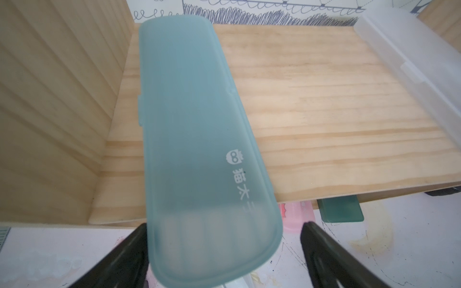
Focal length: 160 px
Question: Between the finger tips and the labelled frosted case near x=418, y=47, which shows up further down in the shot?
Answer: the finger tips

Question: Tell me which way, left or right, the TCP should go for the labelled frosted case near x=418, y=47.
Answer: right

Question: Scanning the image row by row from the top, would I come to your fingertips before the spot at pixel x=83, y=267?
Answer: yes

